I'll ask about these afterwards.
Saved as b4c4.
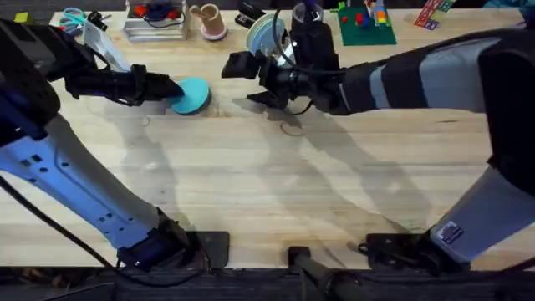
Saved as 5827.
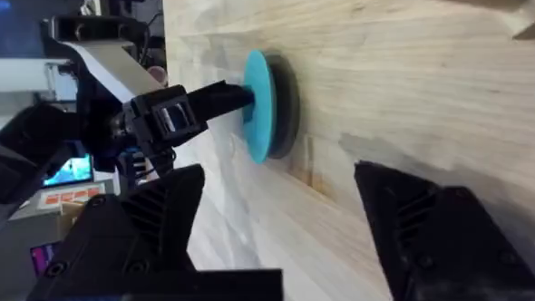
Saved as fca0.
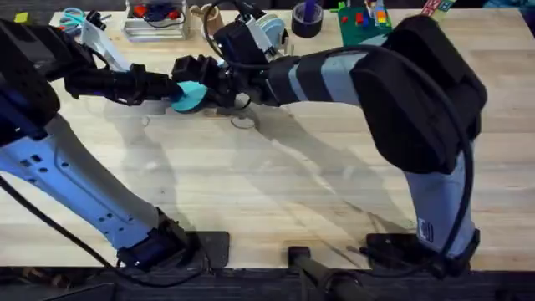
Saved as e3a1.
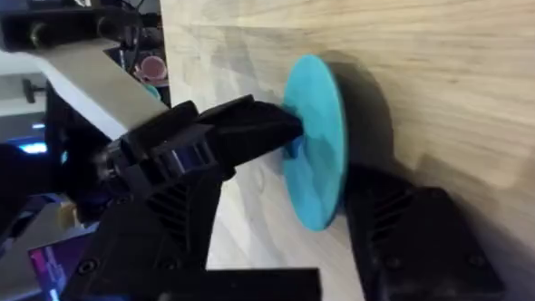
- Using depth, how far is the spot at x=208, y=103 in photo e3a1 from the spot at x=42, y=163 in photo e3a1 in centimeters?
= 21.6
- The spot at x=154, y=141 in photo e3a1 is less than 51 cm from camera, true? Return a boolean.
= True
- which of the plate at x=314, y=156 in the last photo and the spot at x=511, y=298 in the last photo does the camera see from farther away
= plate at x=314, y=156 in the last photo
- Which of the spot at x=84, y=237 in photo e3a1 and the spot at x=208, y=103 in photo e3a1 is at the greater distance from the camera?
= spot at x=84, y=237 in photo e3a1
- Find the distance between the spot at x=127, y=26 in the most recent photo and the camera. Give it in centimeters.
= 34.8
